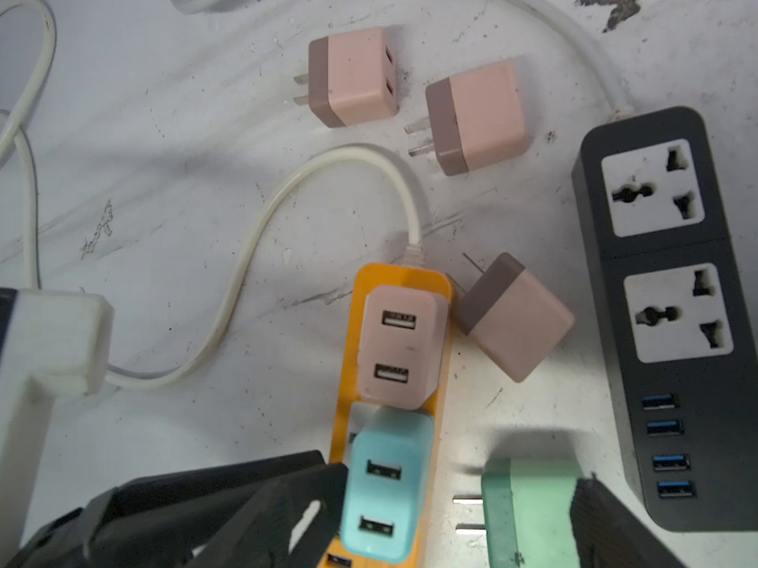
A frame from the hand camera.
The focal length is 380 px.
If the pink plug at (403, 356) and the loose green plug at (529, 518) were packed in a box in reverse order from how the photo shows them, which side would the pink plug at (403, 356) be on, left or right?
A: right B: left
=> A
The loose green plug at (529, 518) would end up on which side, right or left, if the picture were turned through 180°?
A: left B: right
=> A
To slide the teal plug at (387, 489) until it touches the black strip at (681, 310), which way, left or right, must the teal plug at (387, 489) be pushed as seen in the image?
A: right B: left
=> A
If the pink plug at (403, 356) were mistakenly moved to exactly where the black strip at (681, 310) is, would it shift to the left or right?
A: right B: left
=> A
Scanning this photo from top to bottom, which of the pink plug at (403, 356) or the teal plug at (387, 489) do you reach last?
A: the pink plug B: the teal plug
=> B
